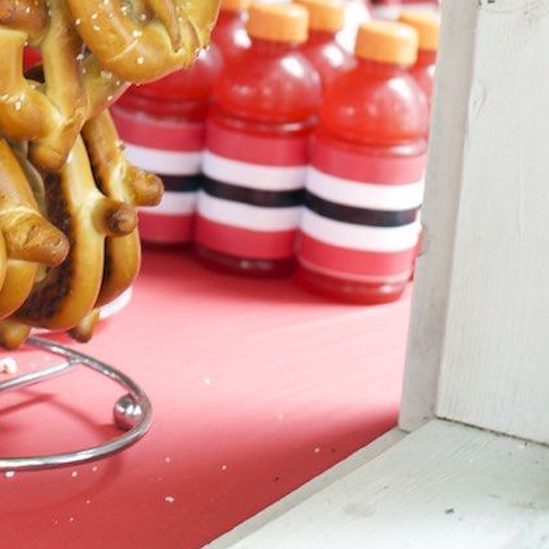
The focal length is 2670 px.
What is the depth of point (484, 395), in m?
1.178
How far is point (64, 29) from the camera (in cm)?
111.4
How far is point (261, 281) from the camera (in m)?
1.414
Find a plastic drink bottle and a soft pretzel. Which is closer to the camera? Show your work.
Plastic drink bottle: pixel (366, 173), depth ≈ 137.4 cm
Soft pretzel: pixel (37, 30), depth ≈ 110.5 cm
Depths: 110.5 < 137.4
Closer to the camera: soft pretzel
